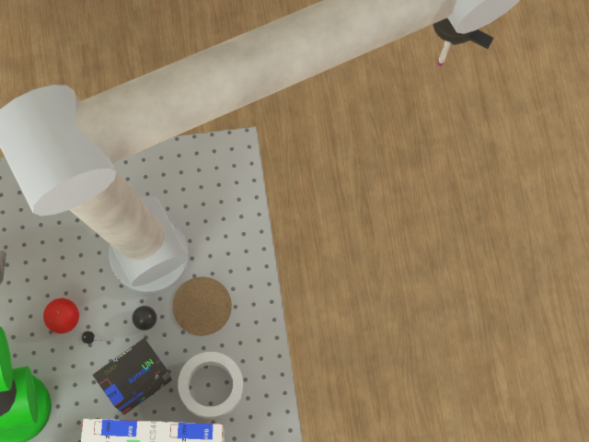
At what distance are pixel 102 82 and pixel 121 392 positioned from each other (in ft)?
4.239

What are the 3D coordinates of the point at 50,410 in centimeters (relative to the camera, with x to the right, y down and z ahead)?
(-41.4, 32.0, 186.9)

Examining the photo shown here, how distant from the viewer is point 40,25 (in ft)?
9.433

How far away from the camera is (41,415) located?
1844 millimetres

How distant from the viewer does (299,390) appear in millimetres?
2668

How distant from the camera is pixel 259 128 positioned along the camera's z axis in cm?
283.4

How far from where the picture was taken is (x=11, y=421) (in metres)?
1.724

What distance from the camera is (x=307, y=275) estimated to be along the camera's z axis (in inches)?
107.92

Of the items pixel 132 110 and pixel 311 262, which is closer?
pixel 132 110

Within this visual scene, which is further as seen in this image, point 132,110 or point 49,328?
point 49,328

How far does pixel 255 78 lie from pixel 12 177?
0.815 m

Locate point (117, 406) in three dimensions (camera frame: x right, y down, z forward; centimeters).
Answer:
(-28.2, 29.5, 175.3)

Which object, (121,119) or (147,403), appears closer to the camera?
(121,119)

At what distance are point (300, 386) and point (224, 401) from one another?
787 mm

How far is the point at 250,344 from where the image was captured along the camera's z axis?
1928 millimetres

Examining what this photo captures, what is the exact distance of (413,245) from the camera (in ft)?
9.105

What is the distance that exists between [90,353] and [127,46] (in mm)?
1183
